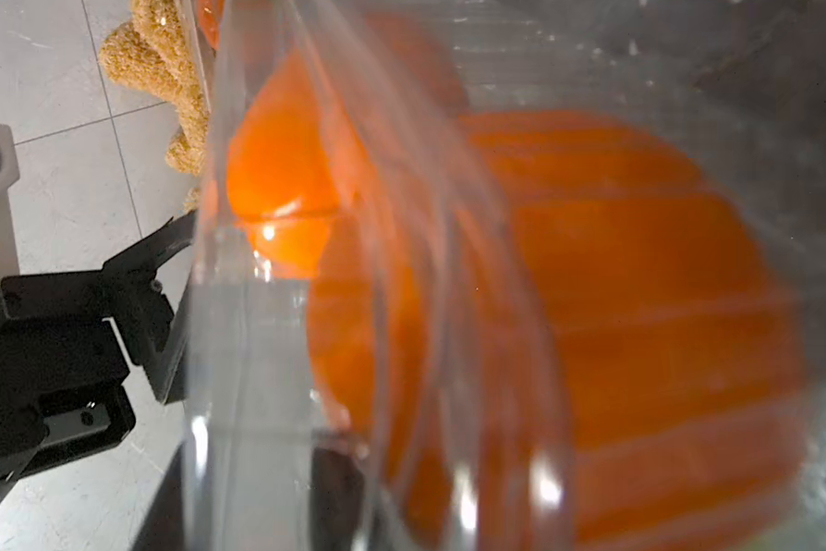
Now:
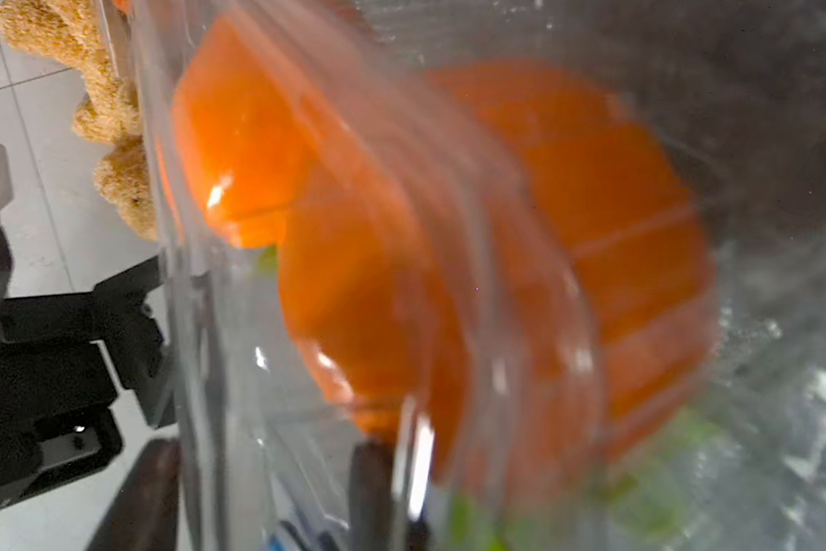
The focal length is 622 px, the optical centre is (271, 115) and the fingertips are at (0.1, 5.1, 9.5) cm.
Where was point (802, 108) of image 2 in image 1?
out of view
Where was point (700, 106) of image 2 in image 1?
[805, 161]
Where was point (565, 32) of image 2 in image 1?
[659, 79]
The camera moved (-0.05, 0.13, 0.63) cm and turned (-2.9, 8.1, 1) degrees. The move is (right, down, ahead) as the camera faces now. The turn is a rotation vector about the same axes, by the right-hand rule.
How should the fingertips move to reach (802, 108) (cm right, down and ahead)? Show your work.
Same point in image 1: out of view, so can't triangulate
Estimated depth ≈ 8.6 cm
Right of the camera = (x − centre x) × depth / focal length = (802 − 271) × 8.6 / 622 = 7.3 cm
Down from the camera = (y − centre y) × depth / focal length = (108 − 115) × 8.6 / 622 = -0.1 cm
From the fingertips = (right, down, depth) − fingertips = (7.3, -0.1, 8.6) − (0.1, 5.1, 9.5) = (7.2, -5.2, -0.9) cm
Between the fingers? no
